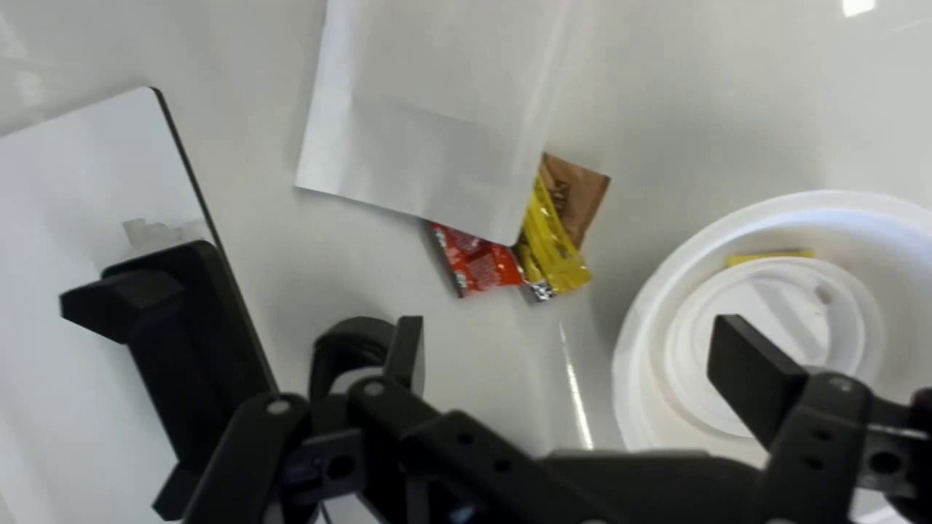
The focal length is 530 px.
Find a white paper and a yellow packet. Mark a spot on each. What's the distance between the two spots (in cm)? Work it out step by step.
White paper: at (438, 78), depth ≈ 24.3 cm
Yellow packet: at (551, 260), depth ≈ 25.6 cm
Offset in the image plane ≈ 9.9 cm
Depth offset = 25.6 − 24.3 = 1.3 cm
Distance = √(offset in the image plane² + depth offset²) = √(9.9² + 1.3²) = 10.0 cm
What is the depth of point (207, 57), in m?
0.264
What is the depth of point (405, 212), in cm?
26.1
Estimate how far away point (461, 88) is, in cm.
24.0
